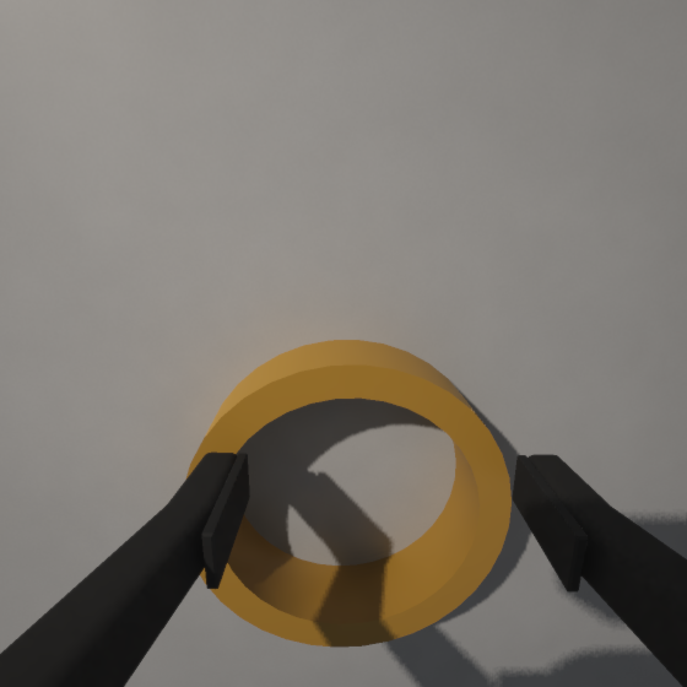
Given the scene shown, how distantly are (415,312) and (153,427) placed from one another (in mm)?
91

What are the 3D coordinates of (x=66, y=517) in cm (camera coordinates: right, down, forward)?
(-9.4, 5.9, 15.1)

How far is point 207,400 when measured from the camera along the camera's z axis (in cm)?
14.1

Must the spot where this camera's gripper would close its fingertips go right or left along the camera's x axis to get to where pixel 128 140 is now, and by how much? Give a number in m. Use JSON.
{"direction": "left", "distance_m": 0.068}

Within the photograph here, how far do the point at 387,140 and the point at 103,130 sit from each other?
76 mm

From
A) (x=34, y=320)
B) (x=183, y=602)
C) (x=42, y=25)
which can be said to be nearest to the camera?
(x=42, y=25)

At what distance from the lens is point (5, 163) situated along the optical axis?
0.394 ft

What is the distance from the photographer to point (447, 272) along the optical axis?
0.438 ft

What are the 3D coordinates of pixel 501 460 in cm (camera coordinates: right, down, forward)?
(4.4, 3.3, 12.5)

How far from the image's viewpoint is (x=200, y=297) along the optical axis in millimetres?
132

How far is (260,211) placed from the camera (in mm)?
126

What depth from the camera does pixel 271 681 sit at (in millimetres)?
176

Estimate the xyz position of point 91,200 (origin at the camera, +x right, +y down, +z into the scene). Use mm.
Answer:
(-70, -40, 123)

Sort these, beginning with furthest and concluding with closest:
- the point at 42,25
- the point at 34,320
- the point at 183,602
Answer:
1. the point at 183,602
2. the point at 34,320
3. the point at 42,25

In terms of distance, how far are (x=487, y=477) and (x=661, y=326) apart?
7.6 centimetres

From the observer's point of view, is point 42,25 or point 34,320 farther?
point 34,320

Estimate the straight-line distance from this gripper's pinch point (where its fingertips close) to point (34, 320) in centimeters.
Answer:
11.1

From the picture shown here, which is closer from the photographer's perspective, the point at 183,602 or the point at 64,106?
the point at 64,106

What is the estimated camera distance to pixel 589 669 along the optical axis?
18.1 centimetres

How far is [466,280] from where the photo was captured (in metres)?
0.13

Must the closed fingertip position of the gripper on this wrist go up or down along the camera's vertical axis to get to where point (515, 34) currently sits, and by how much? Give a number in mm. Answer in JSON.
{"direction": "up", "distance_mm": 116}

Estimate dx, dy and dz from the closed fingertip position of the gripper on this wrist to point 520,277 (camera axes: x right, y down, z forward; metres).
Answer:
(0.044, -0.055, 0.016)

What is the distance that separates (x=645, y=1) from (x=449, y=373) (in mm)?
111

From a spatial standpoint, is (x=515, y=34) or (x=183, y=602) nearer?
(x=515, y=34)

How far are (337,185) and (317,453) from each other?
0.09 meters

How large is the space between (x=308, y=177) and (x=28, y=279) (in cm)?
8.6

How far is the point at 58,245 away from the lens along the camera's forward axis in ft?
0.41
